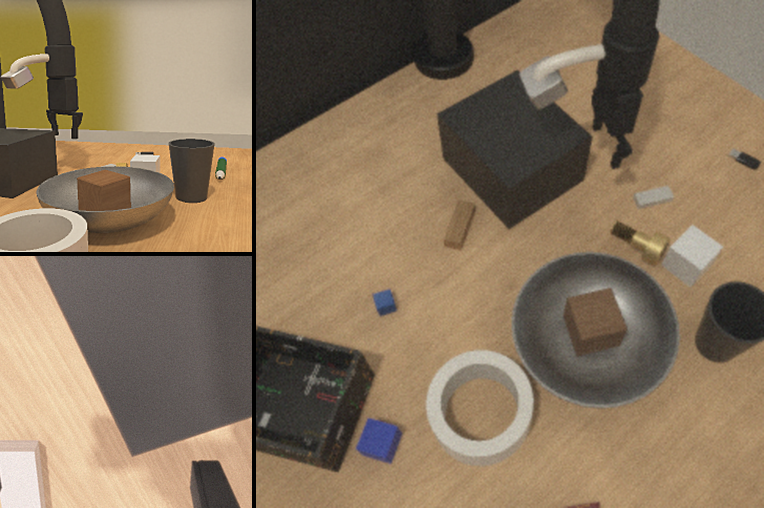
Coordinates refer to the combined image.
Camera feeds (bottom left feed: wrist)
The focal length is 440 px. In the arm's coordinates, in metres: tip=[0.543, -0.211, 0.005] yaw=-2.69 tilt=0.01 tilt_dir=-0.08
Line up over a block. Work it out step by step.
Block: pixel (21, 481)
Where the gripper would land: (108, 368)
Gap right in the picture ≈ -0.041 m
Gap up in the picture ≈ -0.053 m
Picture right, in the arm's axes = (cos(yaw), sin(yaw)) = (cos(-2.69), sin(-2.69)) = (-0.900, -0.436)
Picture up, in the arm's axes = (-sin(yaw), cos(yaw)) = (0.436, -0.900)
Move = gap right × picture right + gap up × picture up = -0.041 × (-0.900, -0.436) + (-0.053) × (0.436, -0.900) = (0.014, 0.066) m
Goal = tip + move = (0.543, -0.211) + (0.014, 0.066) = (0.557, -0.145) m
Length of the move = √(0.014² + 0.066²) = 0.067 m
Lined up before the move (within 0.02 m)? 0.067 ≥ 0.02, so no
